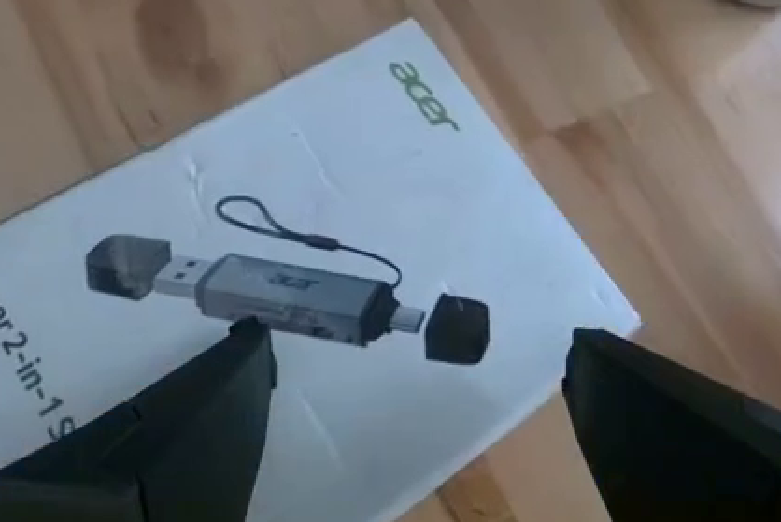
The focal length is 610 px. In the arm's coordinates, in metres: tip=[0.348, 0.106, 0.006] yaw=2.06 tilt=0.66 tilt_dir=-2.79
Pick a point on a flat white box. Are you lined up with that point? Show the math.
Flat white box: pixel (264, 307)
Where the gripper would land if lowered vertically: (407, 356)
Offset right in the picture ≈ -0.030 m
Offset up in the picture ≈ 0.009 m
Picture right, in the arm's axes = (cos(yaw), sin(yaw)) = (cos(2.06), sin(2.06)) = (-0.470, 0.883)
Picture up, in the arm's axes = (-sin(yaw), cos(yaw)) = (-0.883, -0.470)
Move = offset right · picture right + offset up · picture up = -0.030 · (-0.470, 0.883) + 0.009 · (-0.883, -0.470) = (0.006, -0.031) m
Goal = tip + move = (0.348, 0.106) + (0.006, -0.031) = (0.354, 0.075) m
Distance to move = √(0.006² + (-0.031)²) = 0.032 m
Lined up (within 0.02 m)? 0.032 ≥ 0.02, so no
